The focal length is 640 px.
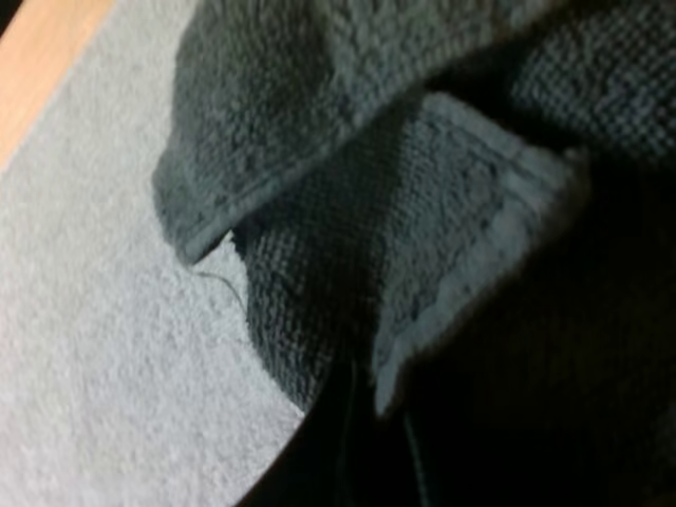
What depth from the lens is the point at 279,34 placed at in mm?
124

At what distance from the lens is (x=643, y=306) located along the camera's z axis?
10.1cm

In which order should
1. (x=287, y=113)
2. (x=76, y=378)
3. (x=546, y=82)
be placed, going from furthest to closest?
(x=76, y=378), (x=287, y=113), (x=546, y=82)

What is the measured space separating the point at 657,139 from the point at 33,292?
21.5cm

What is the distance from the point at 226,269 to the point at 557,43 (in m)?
0.104

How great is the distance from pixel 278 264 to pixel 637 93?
0.070m

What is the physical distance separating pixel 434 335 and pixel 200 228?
5.9cm

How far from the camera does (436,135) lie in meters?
0.115

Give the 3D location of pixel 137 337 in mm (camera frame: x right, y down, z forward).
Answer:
(-64, 23, 200)

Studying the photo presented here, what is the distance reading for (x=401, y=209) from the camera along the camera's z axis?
0.120 m

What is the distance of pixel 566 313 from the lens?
10.6 centimetres

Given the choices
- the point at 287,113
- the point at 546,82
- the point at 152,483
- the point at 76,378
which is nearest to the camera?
the point at 546,82

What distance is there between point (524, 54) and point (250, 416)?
112 millimetres

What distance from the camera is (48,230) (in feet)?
0.766

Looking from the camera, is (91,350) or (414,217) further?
(91,350)

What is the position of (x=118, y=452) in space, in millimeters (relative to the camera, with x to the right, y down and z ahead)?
(-71, 59, 202)

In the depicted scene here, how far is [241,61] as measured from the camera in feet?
0.425

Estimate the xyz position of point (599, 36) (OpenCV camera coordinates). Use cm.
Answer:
(3.9, -3.5, 10.1)

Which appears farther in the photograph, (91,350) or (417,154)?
(91,350)

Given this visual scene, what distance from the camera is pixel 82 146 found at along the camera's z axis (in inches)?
8.80

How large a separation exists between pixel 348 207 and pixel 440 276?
0.024m

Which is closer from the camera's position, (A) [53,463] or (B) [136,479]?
(B) [136,479]

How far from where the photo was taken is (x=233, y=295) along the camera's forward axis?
17.5 centimetres
